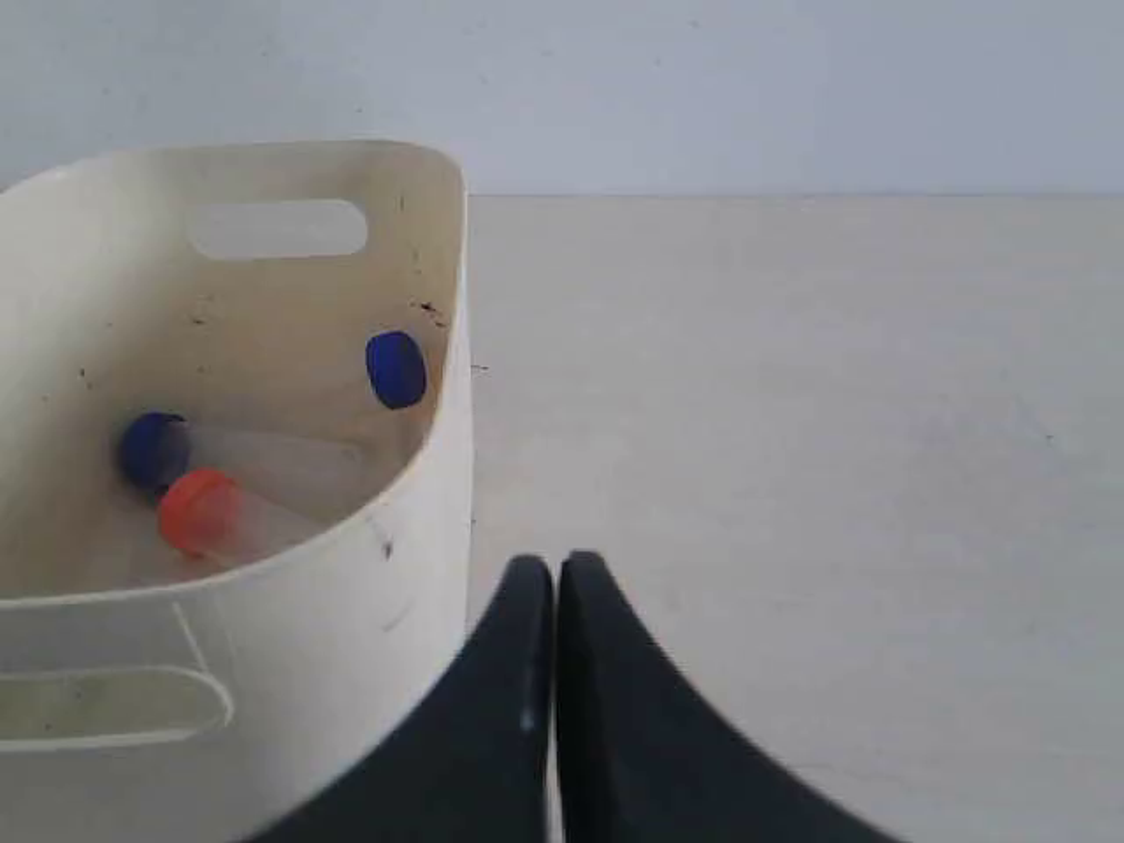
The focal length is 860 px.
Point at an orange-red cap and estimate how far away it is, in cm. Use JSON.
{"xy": [199, 510], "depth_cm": 36.0}
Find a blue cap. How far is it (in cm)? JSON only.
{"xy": [151, 450], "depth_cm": 39.0}
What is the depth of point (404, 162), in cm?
37.1
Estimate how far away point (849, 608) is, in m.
0.352
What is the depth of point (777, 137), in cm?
64.5
